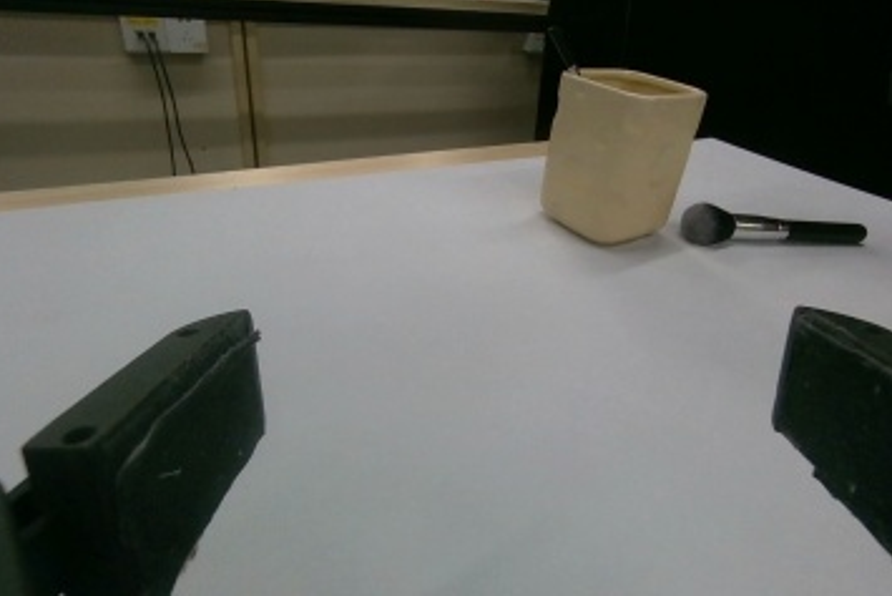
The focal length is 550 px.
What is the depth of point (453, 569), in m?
0.18
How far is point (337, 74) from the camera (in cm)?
150.0
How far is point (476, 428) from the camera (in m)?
0.23
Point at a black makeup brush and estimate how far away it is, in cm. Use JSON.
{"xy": [712, 225], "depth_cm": 41.1}
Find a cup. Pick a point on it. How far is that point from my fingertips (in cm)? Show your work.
Where the fingertips would meet: pixel (509, 331), depth ~ 11.4 cm
Cup: pixel (629, 111), depth ~ 34.3 cm
Forward = object depth - fingertip depth = 34.3 - 11.4 = 22.9 cm
Right of the fingertips ~ 9.5 cm
Down from the fingertips ~ -12.3 cm
Straight-line distance = sqrt(forward**2 + right**2 + down**2) = sqrt(22.9**2 + 9.5**2 + (-12.3)**2) = 27.7 cm
